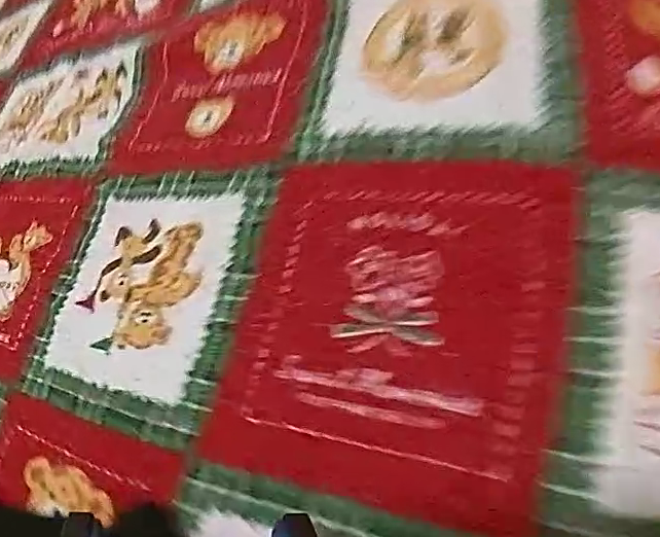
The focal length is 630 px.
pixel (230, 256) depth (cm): 19.2
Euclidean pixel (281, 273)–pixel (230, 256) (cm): 2.1
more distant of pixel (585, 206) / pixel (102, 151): pixel (102, 151)
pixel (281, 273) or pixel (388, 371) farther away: pixel (281, 273)
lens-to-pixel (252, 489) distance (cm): 14.9
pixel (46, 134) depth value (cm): 28.8
